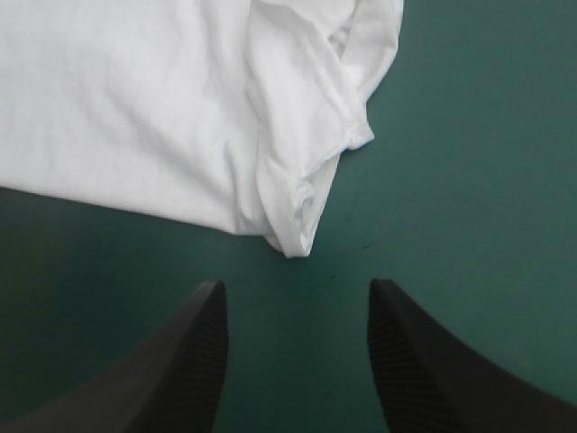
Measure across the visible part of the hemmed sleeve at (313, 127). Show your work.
Real size ≈ 15.0 cm
Edge pixels: (304, 256), (321, 26)
Size in pixels = √((321 − 304)² + (256 − 26)²) = 231 px
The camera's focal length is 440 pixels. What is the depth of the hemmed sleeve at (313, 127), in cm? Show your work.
Depth = focal length × real size ÷ size in pixels = 440 × 15.0 ÷ 231 = 28.6 cm
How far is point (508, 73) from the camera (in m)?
0.32
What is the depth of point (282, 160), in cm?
27.2
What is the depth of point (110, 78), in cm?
31.3
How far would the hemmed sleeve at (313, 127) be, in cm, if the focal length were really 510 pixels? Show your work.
Depth = focal length × real size ÷ size in pixels = 510 × 15.0 ÷ 231 = 33.1 cm
